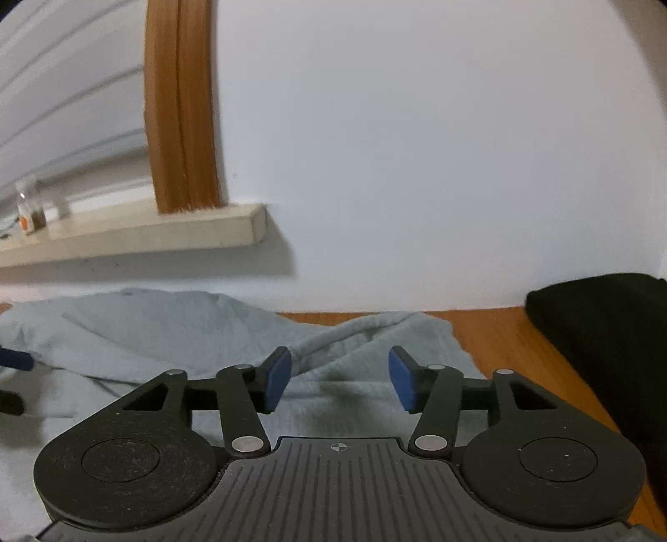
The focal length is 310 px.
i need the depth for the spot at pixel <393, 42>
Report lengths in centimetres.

20.5 centimetres, roughly.

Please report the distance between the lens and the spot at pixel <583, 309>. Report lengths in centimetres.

Looks like 24.8 centimetres.

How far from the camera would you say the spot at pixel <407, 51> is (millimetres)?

209 millimetres or so.

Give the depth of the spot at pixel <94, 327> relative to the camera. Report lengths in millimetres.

It's 260 millimetres away.

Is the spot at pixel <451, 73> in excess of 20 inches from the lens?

Nope

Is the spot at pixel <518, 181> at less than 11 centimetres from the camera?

Nope

